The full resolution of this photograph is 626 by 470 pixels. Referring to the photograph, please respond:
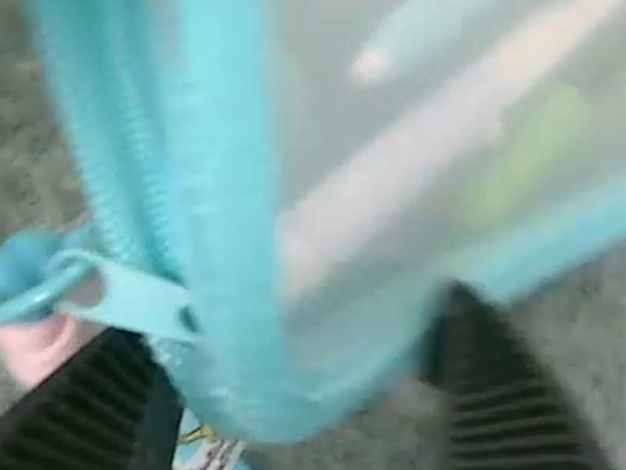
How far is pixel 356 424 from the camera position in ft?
0.60

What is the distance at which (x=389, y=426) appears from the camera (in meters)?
0.18

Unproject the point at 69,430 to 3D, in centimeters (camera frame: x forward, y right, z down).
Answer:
(9.2, -3.1, 2.5)

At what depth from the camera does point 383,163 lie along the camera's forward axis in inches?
6.77

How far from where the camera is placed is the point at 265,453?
178 millimetres

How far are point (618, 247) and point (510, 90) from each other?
0.06m

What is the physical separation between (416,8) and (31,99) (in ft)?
0.31

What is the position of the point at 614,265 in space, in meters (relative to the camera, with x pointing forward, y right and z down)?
(0.202, 0.082, 0.008)

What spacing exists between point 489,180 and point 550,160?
0.02 meters

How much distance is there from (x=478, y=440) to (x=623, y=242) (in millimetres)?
129

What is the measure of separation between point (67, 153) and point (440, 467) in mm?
113

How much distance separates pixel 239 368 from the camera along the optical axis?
0.10 meters

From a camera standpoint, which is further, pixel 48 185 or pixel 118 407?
pixel 48 185

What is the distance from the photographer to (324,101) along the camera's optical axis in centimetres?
16.8

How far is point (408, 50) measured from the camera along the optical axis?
173 mm

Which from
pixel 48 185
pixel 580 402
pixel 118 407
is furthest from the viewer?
pixel 580 402

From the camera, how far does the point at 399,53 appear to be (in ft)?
0.57

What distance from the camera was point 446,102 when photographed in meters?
0.18

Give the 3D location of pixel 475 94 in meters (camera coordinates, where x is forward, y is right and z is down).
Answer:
(0.181, 0.041, -0.035)

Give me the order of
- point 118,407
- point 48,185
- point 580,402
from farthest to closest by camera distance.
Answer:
1. point 580,402
2. point 48,185
3. point 118,407

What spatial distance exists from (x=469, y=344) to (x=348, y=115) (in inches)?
2.86

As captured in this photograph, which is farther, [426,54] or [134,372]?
[426,54]

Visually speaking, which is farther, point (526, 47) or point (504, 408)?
point (526, 47)
